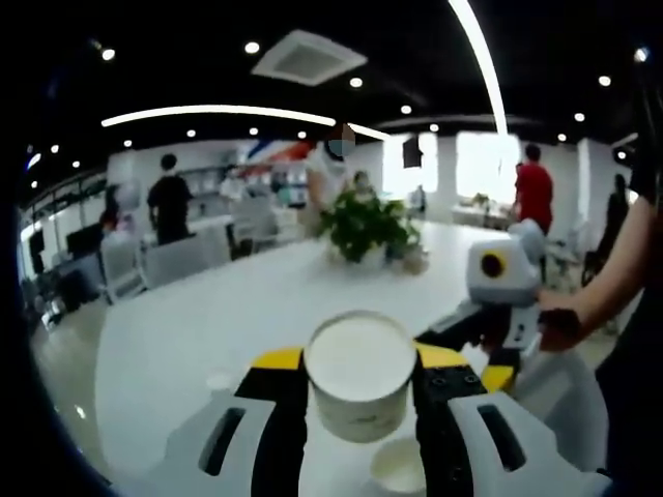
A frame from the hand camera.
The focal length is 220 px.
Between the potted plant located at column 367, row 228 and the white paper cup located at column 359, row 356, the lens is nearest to the white paper cup.
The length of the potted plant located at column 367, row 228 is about 39.9 centimetres.
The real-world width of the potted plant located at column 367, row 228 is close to 25.8 centimetres.
